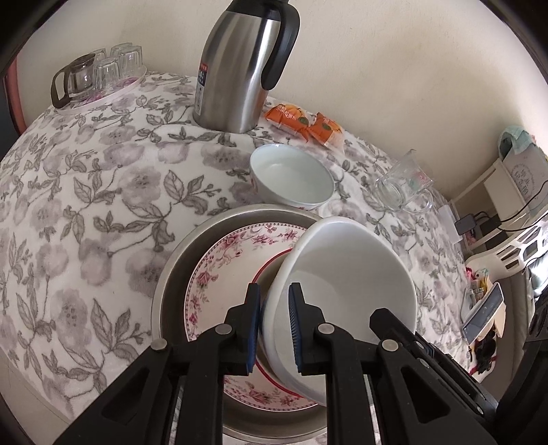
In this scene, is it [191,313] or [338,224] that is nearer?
[338,224]

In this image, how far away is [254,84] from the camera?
25.4cm

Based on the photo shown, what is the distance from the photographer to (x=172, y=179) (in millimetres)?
250

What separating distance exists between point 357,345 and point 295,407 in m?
0.112

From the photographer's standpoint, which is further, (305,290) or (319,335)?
(305,290)

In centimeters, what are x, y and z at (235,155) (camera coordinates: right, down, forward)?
(-5.6, -11.8, 29.0)

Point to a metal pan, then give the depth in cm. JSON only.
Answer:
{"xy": [178, 259], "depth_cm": 15.9}

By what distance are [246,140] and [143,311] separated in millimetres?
282

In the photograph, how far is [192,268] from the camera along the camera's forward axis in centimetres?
16.4

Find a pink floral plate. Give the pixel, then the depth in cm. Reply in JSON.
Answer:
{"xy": [220, 259], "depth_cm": 18.5}

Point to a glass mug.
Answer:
(404,189)

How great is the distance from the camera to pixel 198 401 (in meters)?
0.043

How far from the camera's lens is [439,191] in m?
0.572

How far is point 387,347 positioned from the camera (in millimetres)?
62

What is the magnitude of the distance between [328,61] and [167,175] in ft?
1.401

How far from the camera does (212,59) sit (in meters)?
0.212

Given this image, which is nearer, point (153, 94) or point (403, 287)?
point (403, 287)

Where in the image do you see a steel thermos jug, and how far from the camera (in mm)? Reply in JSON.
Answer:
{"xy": [239, 65], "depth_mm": 220}

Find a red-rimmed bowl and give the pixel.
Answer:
(271, 263)

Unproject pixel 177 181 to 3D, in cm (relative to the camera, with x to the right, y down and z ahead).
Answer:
(-12.7, -7.1, 25.2)

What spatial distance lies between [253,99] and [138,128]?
0.203 m

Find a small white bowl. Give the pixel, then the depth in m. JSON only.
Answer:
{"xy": [290, 179], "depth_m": 0.279}

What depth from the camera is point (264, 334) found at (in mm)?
84
